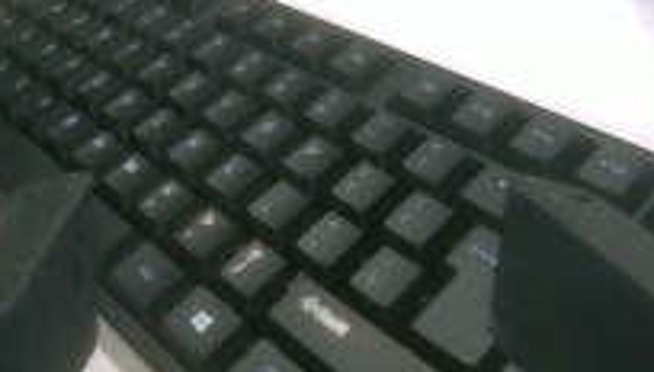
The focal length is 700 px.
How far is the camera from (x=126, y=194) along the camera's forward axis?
8.13 inches

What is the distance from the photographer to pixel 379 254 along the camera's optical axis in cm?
17.9

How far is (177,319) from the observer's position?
0.175 m

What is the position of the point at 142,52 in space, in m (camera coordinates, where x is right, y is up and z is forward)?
(-0.070, 0.050, 0.255)

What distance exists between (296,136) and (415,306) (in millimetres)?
68

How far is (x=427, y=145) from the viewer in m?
0.202

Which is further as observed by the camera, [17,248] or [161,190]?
[161,190]

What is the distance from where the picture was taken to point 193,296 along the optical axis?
0.178m

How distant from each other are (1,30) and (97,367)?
0.170m

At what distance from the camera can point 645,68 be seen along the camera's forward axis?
244 mm

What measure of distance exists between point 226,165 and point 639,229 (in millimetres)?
139

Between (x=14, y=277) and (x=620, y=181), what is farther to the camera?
(x=620, y=181)

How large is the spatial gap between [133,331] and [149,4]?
0.497 ft

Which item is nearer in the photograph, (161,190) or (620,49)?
(161,190)

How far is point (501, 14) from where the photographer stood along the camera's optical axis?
10.88 inches

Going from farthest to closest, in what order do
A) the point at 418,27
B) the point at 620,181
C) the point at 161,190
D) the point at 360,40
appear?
the point at 418,27 > the point at 360,40 > the point at 161,190 > the point at 620,181

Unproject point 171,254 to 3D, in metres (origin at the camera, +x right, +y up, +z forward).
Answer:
(-0.045, -0.020, 0.195)

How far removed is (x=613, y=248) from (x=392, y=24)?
0.214 meters

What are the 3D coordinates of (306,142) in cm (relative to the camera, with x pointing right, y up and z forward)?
(-0.7, 1.3, 20.9)

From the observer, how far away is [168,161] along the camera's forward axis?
21.5 centimetres

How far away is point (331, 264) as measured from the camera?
7.05 inches

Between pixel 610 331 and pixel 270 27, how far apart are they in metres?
0.193

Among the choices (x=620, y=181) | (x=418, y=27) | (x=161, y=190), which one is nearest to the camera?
(x=620, y=181)
